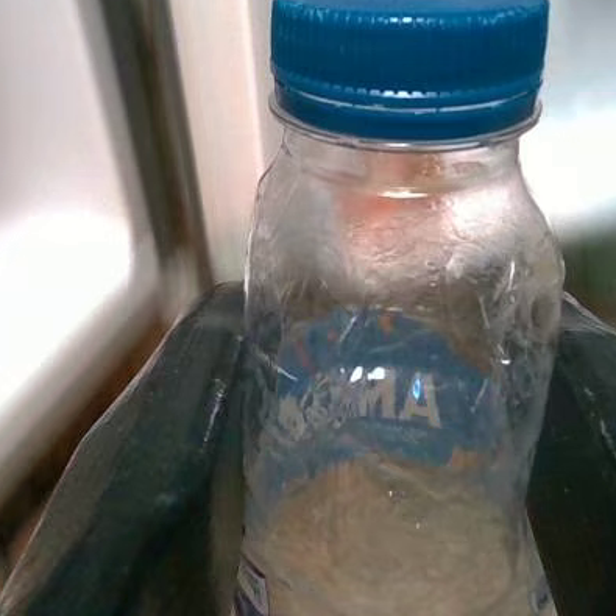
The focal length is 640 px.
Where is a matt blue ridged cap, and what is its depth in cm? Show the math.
Location: (384, 55)
Edges: (272, 56), (543, 56)
Apparent span = 543 - 272 = 271 px
Actual span: about 2.7 cm
Distance from the camera = focal length * actual span / apparent span = 640 * 2.7 / 271 = 6.4 cm
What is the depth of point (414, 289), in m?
0.068
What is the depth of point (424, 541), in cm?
7.6
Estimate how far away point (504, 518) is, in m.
0.077
